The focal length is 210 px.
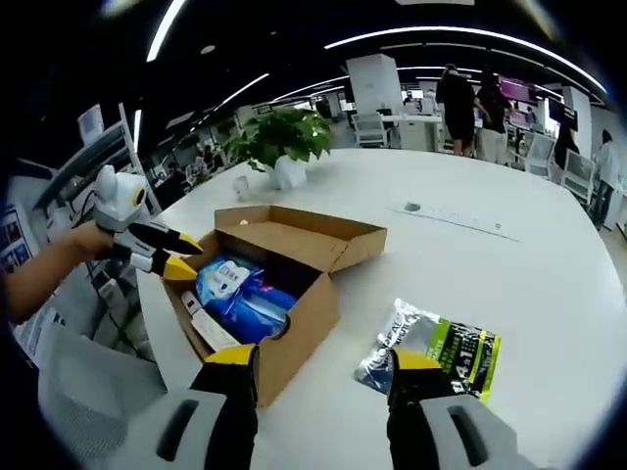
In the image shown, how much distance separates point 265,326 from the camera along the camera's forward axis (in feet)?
0.706

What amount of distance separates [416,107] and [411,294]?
550.6 cm

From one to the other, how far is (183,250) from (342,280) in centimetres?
26.0

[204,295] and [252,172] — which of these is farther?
[252,172]

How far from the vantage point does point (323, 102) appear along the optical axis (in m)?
4.802

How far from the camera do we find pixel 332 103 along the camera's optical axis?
187.06 inches

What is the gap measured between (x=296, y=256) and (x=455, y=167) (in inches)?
27.98

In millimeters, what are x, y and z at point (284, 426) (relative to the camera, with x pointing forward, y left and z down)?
(166, 42, 194)

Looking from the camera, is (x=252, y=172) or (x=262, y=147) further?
(x=252, y=172)

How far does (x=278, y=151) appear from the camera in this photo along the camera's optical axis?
0.580m

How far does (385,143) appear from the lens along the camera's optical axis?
9.035ft

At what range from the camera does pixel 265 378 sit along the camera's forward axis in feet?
0.576

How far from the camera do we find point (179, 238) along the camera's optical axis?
262 mm

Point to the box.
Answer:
[296,291]

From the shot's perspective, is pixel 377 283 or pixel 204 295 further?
pixel 204 295

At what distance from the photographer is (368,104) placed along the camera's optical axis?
4.188m

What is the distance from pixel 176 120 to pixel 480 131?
6.605 m

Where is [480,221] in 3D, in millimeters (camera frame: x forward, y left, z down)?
(355, -348, -67)
